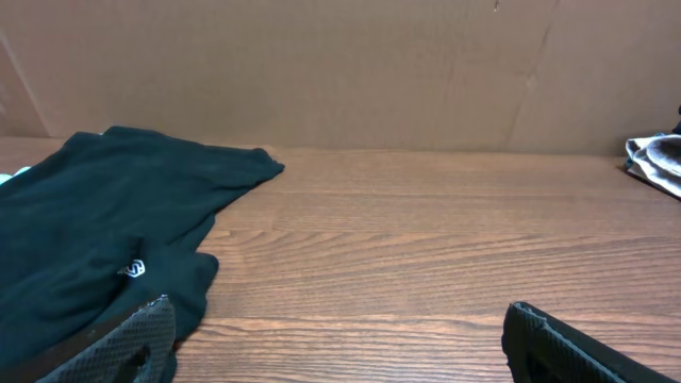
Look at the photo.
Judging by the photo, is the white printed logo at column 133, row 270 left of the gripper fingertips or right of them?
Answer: Left
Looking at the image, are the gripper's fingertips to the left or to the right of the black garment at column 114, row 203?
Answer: Right
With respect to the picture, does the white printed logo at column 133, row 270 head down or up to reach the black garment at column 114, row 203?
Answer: Up
